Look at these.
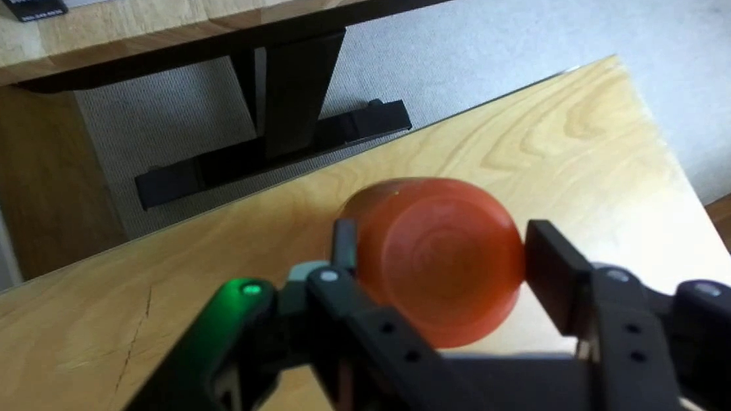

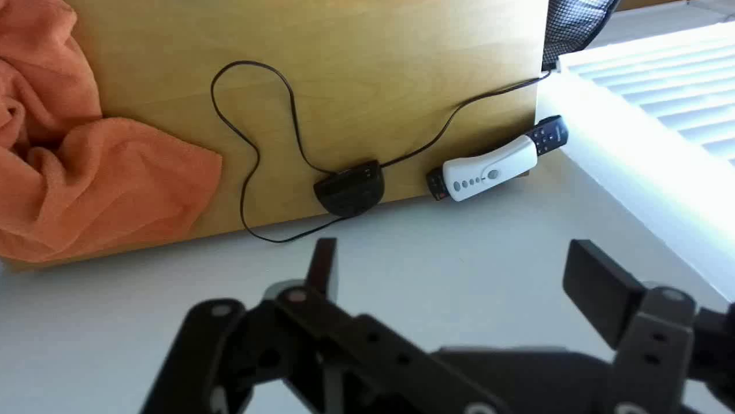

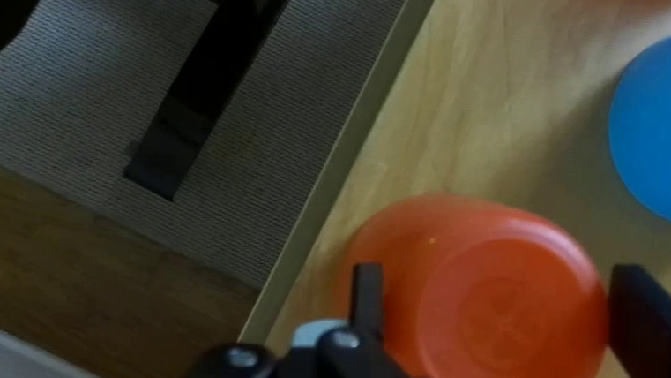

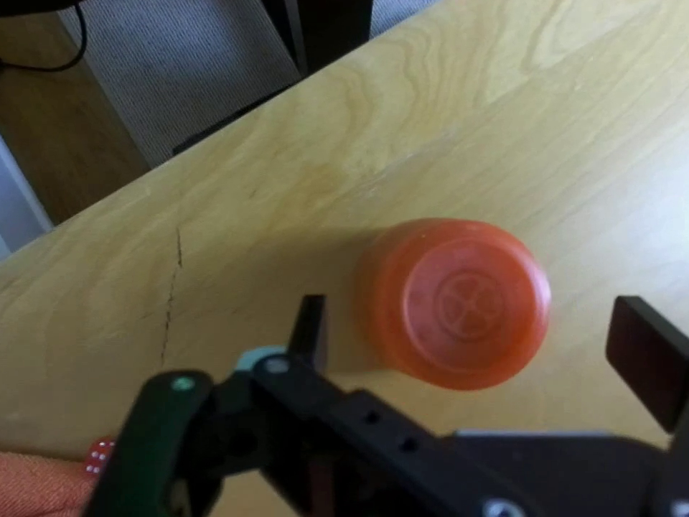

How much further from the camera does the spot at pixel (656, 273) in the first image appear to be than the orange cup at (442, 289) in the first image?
roughly 27.0cm
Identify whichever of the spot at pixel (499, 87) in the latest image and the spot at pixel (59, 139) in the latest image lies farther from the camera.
the spot at pixel (59, 139) in the latest image
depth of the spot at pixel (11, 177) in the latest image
roughly 105.1cm
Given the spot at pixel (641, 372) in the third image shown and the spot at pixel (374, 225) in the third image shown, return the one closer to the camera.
the spot at pixel (641, 372) in the third image shown
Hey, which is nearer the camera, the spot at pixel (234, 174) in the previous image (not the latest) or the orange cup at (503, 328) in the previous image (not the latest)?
the orange cup at (503, 328) in the previous image (not the latest)
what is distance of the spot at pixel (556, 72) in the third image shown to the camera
roughly 24.8cm
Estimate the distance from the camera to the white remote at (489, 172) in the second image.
roughly 60.8cm
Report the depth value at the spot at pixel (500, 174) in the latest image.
roughly 29.1cm
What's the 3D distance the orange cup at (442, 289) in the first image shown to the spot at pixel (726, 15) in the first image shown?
roughly 191.5cm
